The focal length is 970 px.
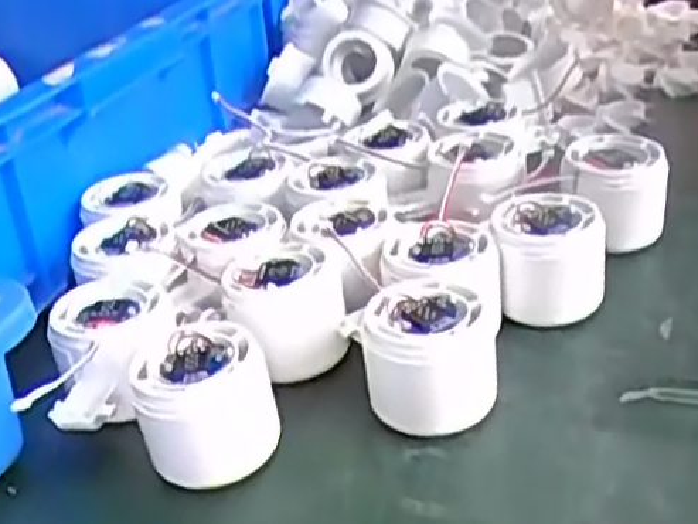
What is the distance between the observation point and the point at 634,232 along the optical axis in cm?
56.3

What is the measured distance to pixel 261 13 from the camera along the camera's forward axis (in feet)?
2.398

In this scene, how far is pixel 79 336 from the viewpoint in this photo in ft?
1.472

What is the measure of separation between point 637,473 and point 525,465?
0.152 ft

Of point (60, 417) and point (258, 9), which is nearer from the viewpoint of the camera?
point (60, 417)

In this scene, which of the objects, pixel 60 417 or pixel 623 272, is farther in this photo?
pixel 623 272

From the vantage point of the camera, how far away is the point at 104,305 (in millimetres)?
464

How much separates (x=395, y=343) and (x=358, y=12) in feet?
1.229

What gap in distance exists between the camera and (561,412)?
1.420 feet

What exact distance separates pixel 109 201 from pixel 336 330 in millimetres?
173

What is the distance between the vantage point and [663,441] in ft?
1.375

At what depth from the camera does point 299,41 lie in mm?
741

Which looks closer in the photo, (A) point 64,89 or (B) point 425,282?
(B) point 425,282

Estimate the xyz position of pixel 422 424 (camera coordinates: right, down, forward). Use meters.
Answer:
(0.033, 0.072, 0.431)

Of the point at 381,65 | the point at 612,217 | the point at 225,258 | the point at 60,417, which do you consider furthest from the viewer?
the point at 381,65

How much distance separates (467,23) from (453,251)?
0.302 meters

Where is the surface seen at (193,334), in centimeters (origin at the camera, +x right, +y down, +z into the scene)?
(-6.9, 3.2, 43.1)

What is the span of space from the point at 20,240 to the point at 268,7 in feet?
0.978

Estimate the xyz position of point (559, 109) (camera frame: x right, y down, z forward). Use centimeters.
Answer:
(15.1, -10.9, 69.6)

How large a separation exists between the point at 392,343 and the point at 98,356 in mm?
138

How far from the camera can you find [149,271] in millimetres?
487

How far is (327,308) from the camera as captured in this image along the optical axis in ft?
1.535

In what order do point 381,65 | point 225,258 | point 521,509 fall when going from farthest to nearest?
point 381,65, point 225,258, point 521,509
